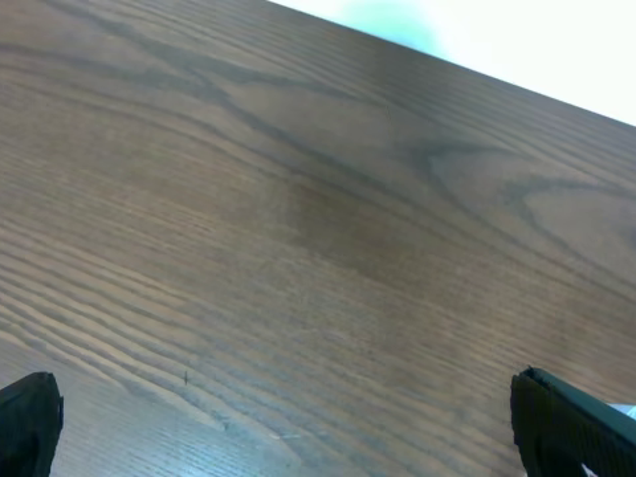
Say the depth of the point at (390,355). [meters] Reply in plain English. The estimated depth of the point at (390,355) from the camera is 0.324 m.
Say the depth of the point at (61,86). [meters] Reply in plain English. The estimated depth of the point at (61,86) from the camera is 0.367 m.
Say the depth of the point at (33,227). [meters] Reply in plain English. The estimated depth of the point at (33,227) from the camera is 0.334 m.
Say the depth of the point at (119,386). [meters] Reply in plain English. The estimated depth of the point at (119,386) from the camera is 0.307 m.
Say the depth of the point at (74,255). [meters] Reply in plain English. The estimated depth of the point at (74,255) from the camera is 0.330 m.
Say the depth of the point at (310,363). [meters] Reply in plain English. The estimated depth of the point at (310,363) from the camera is 0.320 m.
